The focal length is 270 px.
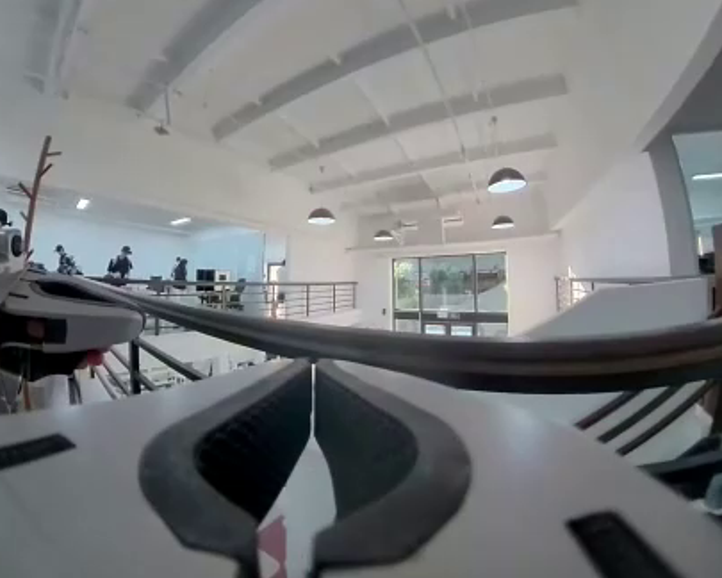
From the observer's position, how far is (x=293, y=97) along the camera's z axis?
297.1 centimetres

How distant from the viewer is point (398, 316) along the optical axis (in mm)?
6588

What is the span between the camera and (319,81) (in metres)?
2.760

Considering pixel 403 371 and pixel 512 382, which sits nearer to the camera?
pixel 512 382

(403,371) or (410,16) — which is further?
(410,16)

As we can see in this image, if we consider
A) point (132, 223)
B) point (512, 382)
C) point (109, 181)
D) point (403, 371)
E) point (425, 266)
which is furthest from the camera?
point (425, 266)

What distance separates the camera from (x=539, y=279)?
538.4 centimetres

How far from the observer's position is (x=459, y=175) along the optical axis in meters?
5.486

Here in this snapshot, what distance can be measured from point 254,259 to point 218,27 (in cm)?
457.9

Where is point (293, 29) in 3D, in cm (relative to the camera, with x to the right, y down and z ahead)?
(-64.4, -279.8, 198.9)

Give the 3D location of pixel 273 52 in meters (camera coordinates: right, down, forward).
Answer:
(-0.968, -2.798, 2.285)

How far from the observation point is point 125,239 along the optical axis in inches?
151.02

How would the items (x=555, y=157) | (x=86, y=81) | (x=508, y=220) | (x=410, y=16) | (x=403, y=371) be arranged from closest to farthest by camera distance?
(x=403, y=371)
(x=410, y=16)
(x=86, y=81)
(x=555, y=157)
(x=508, y=220)

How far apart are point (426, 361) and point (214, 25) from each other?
340.3 cm

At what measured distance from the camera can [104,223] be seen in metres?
3.495

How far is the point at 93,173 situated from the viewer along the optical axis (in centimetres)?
239.0

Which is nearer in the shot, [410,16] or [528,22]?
[410,16]

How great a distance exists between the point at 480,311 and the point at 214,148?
6373mm

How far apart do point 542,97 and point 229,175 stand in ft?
17.742

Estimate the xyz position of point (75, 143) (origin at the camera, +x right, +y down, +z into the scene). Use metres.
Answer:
(-3.901, -1.804, 2.036)

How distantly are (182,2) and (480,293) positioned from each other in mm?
6839

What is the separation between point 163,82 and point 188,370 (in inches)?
142.91

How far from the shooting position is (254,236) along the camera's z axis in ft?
18.210
